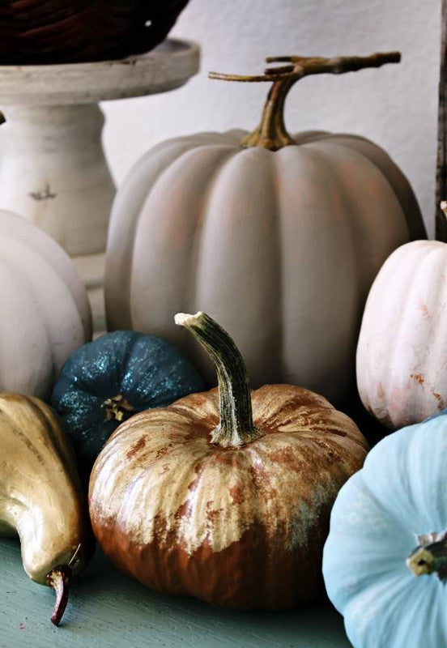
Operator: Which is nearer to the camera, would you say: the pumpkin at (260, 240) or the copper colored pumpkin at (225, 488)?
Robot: The copper colored pumpkin.
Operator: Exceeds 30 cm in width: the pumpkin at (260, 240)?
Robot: No.
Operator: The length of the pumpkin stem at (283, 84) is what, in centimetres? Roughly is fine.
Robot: 12 cm.
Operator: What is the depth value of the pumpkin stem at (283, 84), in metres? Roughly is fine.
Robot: 0.90 m.
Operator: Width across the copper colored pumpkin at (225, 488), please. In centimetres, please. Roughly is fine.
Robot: 14 cm.
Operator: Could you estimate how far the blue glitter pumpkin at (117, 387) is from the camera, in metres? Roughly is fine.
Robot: 0.83 m.
